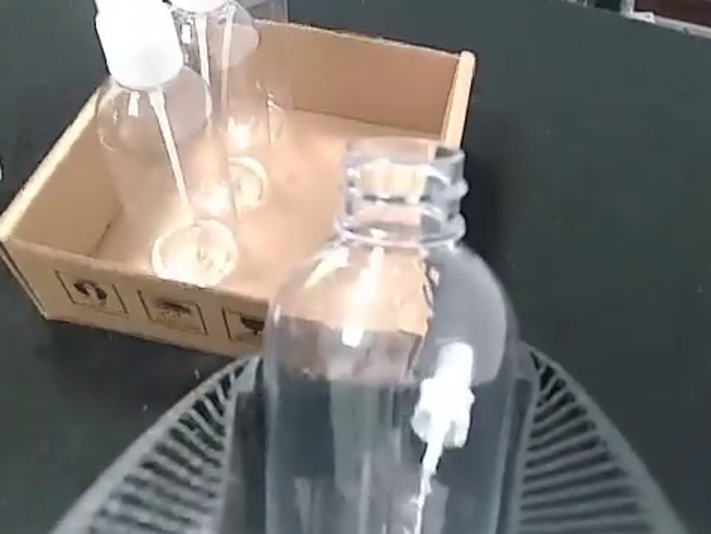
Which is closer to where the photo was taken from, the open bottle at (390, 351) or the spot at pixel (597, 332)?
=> the open bottle at (390, 351)
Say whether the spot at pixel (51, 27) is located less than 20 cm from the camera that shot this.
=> nope
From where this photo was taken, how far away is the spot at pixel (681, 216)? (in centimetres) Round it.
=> approx. 31 cm
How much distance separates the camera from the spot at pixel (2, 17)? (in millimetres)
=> approx. 367 mm
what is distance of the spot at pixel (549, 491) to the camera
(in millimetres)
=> approx. 88 mm
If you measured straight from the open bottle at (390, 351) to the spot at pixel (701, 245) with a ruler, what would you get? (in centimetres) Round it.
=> approx. 25 cm
